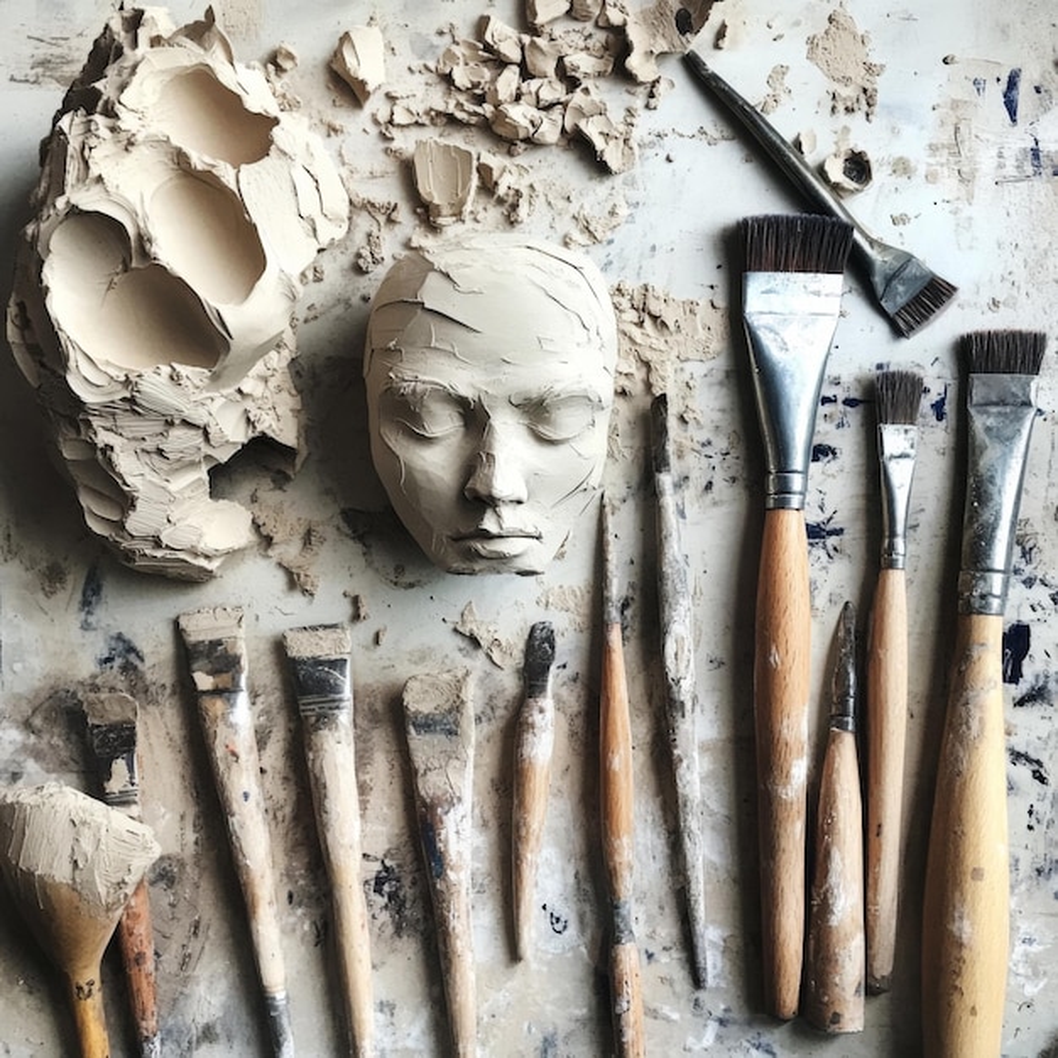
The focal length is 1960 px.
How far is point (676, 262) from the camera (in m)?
0.617
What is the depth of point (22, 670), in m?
0.610
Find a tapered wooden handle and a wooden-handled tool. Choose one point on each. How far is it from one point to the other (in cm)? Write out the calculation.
Tapered wooden handle: at (785, 749), depth ≈ 59.2 cm
Wooden-handled tool: at (337, 808), depth ≈ 59.4 cm
Difference across the image ≈ 13.6 cm
Depth difference = 59.4 − 59.2 = 0.2 cm
Distance = √(difference across the image² + depth difference²) = √(13.6² + 0.2²) = 13.6 cm
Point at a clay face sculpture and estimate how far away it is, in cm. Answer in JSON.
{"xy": [490, 398], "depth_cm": 55.9}
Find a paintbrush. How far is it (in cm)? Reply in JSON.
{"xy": [783, 575], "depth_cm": 59.4}
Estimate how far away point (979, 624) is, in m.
0.593
